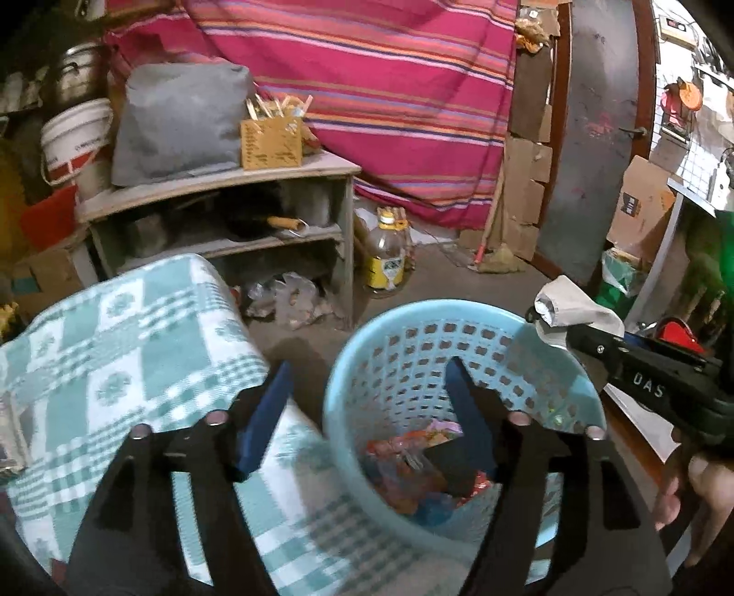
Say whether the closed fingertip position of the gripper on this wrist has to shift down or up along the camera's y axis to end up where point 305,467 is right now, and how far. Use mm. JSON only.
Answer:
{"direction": "down", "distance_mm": 82}

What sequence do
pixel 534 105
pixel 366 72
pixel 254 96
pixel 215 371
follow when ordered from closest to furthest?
pixel 215 371
pixel 254 96
pixel 366 72
pixel 534 105

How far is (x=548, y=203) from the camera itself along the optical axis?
1.283m

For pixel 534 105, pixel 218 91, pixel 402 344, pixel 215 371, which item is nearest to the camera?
pixel 215 371

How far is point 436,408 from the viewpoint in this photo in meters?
0.367

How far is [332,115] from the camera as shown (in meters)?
0.870

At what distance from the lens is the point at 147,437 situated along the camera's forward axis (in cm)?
5.5

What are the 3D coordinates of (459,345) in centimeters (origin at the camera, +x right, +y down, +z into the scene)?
(10.8, 6.3, 31.5)

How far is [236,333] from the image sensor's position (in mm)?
265

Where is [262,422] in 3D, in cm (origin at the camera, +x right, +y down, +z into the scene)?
(-3.3, 4.1, 7.9)

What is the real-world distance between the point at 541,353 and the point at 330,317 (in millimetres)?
840

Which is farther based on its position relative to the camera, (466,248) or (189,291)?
(466,248)

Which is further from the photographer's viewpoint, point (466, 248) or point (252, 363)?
point (466, 248)

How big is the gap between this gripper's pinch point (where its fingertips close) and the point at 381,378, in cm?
17.3

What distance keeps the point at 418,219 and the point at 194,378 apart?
1.327 meters

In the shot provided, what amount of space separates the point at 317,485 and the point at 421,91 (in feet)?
4.085

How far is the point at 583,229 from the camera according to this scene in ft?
3.737

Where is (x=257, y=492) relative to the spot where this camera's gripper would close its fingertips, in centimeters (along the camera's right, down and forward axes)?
(-7.1, 9.6, 1.0)

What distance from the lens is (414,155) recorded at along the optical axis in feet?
3.572

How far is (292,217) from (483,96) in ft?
3.515

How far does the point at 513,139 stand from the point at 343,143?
3.312 feet

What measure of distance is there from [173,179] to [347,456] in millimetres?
793

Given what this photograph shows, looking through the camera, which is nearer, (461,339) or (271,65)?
(461,339)

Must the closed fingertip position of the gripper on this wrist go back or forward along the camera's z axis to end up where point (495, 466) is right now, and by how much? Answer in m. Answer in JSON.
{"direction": "back", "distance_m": 0.071}

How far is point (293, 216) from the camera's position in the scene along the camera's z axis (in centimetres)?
83.0

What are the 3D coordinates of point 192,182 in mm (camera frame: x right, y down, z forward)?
(-423, -265, 555)

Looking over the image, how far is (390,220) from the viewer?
1.028 metres
